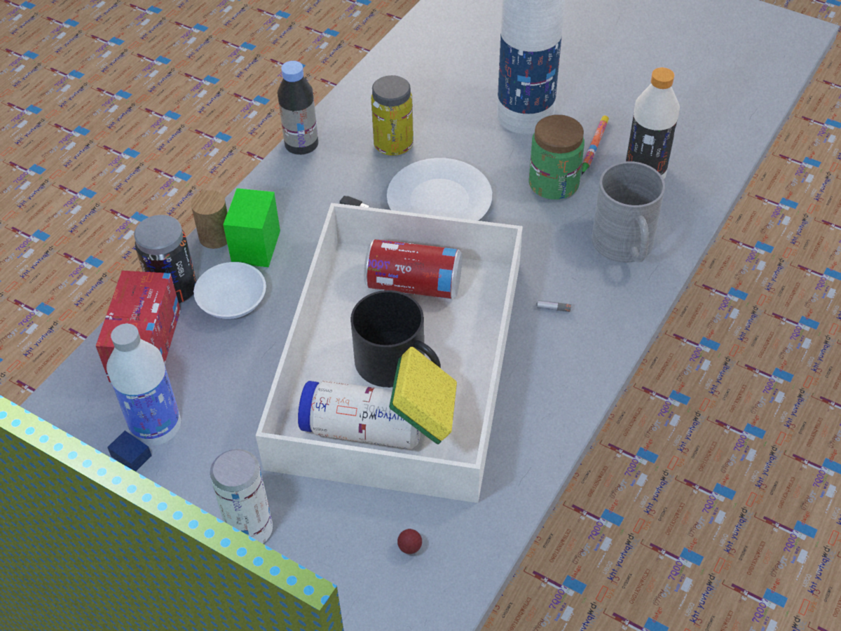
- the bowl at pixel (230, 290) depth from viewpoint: 1.6 meters
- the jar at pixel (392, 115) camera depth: 1.7 meters
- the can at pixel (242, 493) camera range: 1.2 meters
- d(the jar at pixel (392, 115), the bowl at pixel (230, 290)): 0.3 meters
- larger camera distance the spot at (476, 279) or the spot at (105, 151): the spot at (105, 151)
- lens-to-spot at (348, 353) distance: 1.5 meters
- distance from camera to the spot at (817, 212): 2.7 meters
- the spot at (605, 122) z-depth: 1.8 meters
